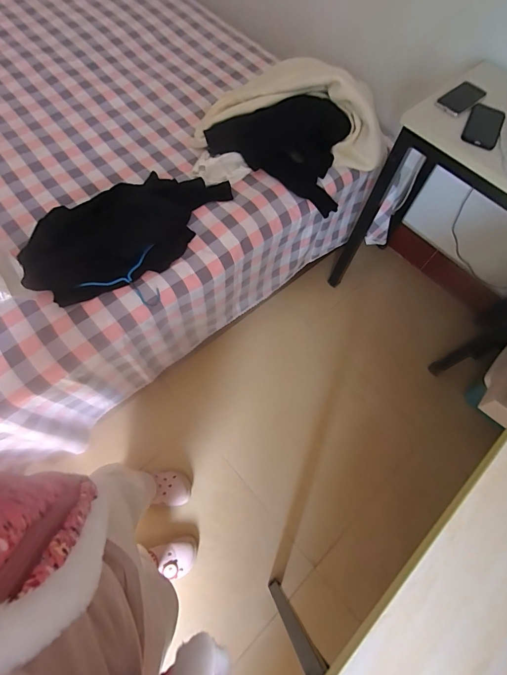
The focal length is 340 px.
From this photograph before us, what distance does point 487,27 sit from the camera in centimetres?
137.3

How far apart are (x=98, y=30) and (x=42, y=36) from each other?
19.9 cm

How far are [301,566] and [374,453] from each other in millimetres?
501

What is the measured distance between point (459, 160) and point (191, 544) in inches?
51.92

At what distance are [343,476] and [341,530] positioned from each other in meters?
0.20

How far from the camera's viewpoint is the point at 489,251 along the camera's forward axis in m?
1.37

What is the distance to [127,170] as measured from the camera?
1.00 meters

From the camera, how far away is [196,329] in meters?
1.12

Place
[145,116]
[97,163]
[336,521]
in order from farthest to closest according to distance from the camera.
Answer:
[336,521], [145,116], [97,163]

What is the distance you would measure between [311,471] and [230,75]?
1522mm

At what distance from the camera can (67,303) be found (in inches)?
31.12

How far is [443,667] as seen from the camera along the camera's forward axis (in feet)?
1.40

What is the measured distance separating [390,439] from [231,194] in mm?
1114

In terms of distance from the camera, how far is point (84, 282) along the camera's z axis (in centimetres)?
79.0

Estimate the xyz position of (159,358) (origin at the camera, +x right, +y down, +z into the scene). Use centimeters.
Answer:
(-29.5, 6.8, 107.4)

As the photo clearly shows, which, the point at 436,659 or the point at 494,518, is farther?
the point at 494,518

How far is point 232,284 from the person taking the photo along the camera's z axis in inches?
40.38

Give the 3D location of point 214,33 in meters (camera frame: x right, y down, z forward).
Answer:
(-0.152, -1.175, 1.316)

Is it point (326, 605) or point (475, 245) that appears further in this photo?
point (475, 245)

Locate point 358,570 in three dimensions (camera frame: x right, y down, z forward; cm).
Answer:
(33.2, 74.1, 108.4)

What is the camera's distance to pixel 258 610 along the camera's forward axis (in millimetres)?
1070

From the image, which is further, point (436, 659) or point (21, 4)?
point (21, 4)

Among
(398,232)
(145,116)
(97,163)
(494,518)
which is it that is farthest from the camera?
(398,232)
